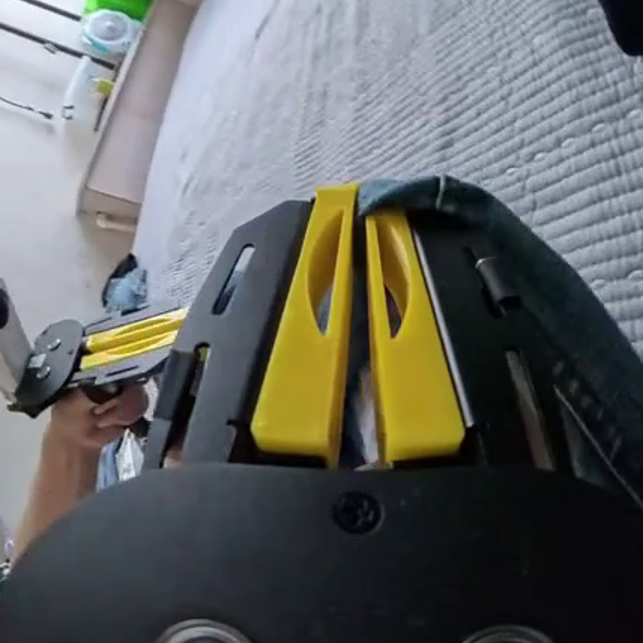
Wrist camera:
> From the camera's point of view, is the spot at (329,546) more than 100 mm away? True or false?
False
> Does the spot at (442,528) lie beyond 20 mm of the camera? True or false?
True
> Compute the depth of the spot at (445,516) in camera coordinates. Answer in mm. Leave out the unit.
53
